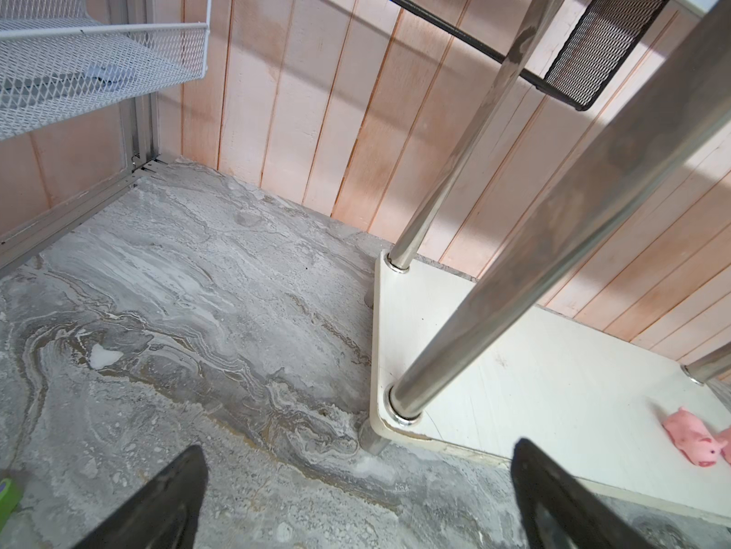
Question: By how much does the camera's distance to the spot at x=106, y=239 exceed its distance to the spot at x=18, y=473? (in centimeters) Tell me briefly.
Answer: The spot at x=106, y=239 is 13.0 cm farther back.

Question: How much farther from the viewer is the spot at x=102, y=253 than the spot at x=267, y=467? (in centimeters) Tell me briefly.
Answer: 6.8 cm behind.

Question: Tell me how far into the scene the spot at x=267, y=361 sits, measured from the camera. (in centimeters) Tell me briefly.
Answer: About 27.6 cm.

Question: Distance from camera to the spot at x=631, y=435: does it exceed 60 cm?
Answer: Nope

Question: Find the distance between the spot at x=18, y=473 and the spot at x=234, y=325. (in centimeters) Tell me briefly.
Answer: They're about 15.3 cm apart.

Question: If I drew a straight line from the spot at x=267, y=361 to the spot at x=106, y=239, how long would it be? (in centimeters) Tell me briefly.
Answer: Around 20.1 cm, point to point.

